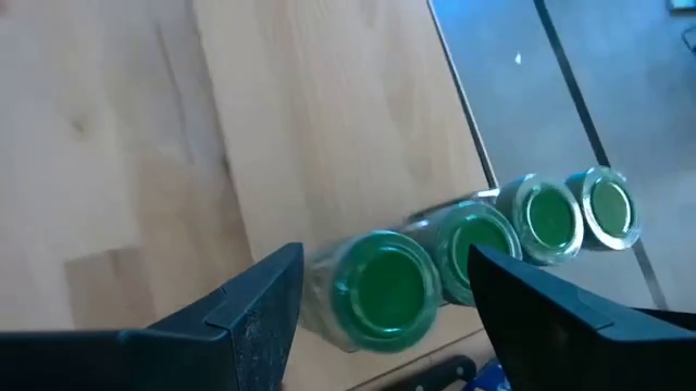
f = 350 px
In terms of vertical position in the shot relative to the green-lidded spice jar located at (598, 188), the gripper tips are further down.
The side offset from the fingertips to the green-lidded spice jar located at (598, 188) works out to 115 millimeters to the right.
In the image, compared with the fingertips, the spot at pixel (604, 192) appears higher.
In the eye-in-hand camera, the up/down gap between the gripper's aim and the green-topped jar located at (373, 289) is 22 millimeters down.
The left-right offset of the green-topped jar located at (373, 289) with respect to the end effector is 3 millimeters to the left.
